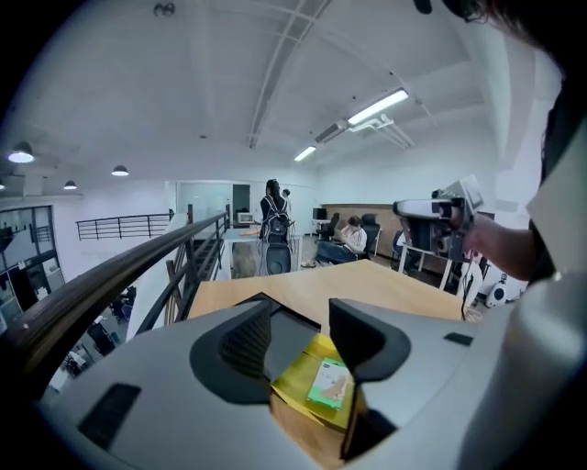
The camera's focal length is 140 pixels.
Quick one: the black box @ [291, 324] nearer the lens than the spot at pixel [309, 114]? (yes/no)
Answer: Yes
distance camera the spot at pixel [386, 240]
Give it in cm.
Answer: 331.1
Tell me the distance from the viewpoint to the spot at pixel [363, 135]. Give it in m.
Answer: 2.626
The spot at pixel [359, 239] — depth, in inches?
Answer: 75.6
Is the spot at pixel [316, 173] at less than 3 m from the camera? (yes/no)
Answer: No
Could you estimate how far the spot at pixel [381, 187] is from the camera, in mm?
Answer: 3284
